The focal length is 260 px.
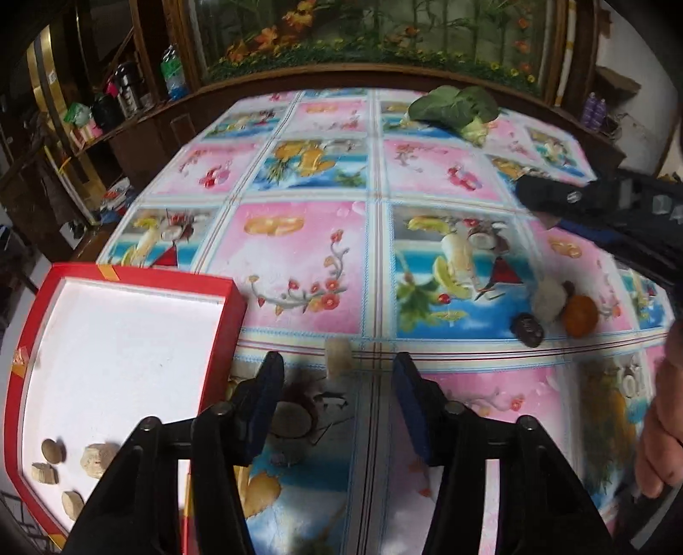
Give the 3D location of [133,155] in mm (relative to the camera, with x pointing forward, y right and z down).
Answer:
(999, -1158, -756)

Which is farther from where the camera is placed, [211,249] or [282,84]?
[282,84]

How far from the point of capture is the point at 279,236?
0.212 m

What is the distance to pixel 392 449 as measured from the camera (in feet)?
0.395

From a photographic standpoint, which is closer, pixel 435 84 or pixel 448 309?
pixel 448 309

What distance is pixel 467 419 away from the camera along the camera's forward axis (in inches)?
2.64

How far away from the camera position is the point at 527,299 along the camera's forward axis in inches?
6.55

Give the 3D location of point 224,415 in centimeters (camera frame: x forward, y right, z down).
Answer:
(7.0, -3.6, 3.9)

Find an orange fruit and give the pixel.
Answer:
(579, 316)

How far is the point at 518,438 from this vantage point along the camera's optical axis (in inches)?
2.24

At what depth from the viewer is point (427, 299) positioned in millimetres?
172

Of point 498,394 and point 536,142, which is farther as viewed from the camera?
point 536,142

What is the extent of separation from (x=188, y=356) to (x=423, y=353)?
15.0 cm

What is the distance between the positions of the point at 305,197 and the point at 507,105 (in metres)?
1.267

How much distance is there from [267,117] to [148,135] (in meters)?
1.117

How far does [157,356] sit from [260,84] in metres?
1.258

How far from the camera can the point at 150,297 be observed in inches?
6.79

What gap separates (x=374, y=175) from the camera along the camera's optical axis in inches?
10.12

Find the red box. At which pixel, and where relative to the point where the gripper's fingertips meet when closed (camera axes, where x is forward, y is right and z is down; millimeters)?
(128, 363), offset (10, -152, 19)
